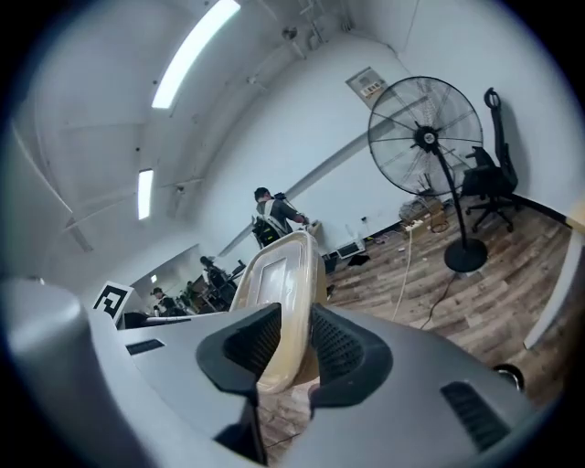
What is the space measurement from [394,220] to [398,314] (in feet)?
5.553

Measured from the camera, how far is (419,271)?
1.118 m

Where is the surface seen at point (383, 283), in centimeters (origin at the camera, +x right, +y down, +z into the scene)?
(101.3, 52.0, 134.9)

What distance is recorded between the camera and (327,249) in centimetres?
277.1

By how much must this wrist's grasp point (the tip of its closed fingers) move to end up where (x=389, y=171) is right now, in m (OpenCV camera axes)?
(0.730, -0.543, 0.749)

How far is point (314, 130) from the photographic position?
187.4cm

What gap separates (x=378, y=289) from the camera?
4.377ft

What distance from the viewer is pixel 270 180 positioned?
2.518 meters

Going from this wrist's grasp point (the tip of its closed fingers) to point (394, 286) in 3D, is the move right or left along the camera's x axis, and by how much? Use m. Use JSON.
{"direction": "right", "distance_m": 1.061}

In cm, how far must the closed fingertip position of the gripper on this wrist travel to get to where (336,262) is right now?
258.3

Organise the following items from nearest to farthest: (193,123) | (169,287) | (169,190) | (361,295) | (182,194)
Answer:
(361,295) < (193,123) < (169,190) < (182,194) < (169,287)

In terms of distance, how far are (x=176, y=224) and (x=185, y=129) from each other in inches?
115.15

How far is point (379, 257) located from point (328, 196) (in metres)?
1.294

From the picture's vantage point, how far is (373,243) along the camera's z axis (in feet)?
7.243

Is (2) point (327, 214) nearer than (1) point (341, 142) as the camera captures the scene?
No

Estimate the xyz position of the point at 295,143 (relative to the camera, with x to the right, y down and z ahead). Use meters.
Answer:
(0.053, -1.575, 2.066)

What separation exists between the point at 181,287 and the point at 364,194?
5.572 meters

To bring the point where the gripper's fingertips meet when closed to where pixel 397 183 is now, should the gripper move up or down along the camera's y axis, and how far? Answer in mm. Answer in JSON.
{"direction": "up", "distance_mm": 459}

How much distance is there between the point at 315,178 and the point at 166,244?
13.884 feet

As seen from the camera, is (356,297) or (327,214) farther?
(327,214)

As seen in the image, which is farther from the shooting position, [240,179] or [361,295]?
[240,179]

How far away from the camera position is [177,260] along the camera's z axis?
3.747 m

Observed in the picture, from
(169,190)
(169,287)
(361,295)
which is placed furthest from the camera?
(169,287)

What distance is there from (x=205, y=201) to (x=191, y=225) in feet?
4.164

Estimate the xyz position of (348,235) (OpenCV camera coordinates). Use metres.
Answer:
(1.026, -0.033, 2.437)

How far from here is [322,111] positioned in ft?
5.563

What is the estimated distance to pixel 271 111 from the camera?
1.940 m
